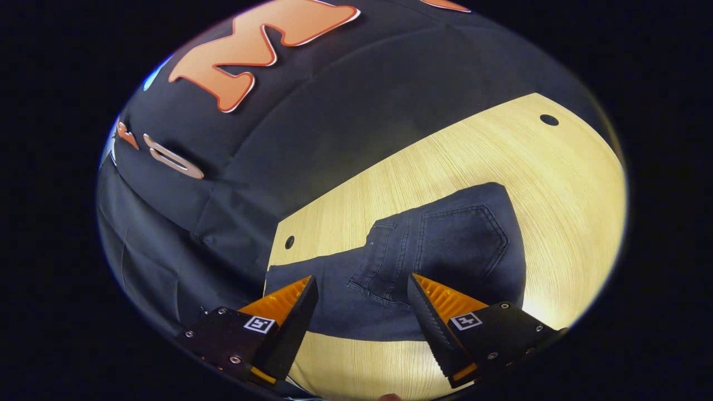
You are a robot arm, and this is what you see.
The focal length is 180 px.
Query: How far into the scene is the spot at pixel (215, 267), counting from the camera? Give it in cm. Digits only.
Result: 56.4
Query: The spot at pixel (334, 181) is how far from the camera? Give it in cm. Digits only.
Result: 49.9
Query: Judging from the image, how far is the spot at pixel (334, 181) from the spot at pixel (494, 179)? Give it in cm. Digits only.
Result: 39.9
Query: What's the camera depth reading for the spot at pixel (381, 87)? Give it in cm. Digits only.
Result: 26.5
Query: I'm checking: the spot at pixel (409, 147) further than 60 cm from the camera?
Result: No
